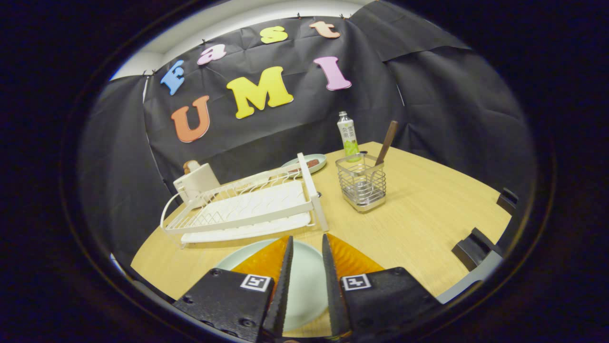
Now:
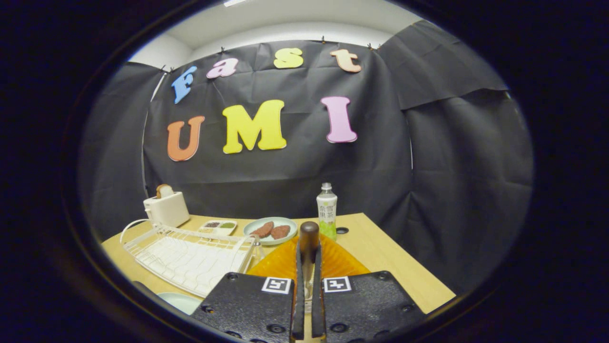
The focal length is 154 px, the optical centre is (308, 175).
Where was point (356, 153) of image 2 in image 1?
[353, 96]
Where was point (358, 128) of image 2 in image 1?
[350, 78]
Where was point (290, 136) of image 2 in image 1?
[295, 91]
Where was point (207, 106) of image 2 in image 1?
[207, 86]
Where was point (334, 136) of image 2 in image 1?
[332, 85]
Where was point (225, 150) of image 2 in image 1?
[238, 116]
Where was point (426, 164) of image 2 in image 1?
[414, 101]
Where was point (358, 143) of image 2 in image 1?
[354, 89]
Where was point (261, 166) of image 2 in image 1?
[276, 120]
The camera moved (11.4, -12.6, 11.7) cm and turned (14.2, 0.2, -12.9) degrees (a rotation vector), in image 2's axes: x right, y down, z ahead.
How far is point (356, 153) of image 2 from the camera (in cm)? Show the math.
Same point in image 1: (353, 96)
Lens distortion: too large to triangulate
Depth ~ 76.5 cm
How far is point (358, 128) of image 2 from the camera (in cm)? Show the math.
Same point in image 1: (350, 78)
Lens distortion: too large to triangulate
Depth ~ 75.6 cm
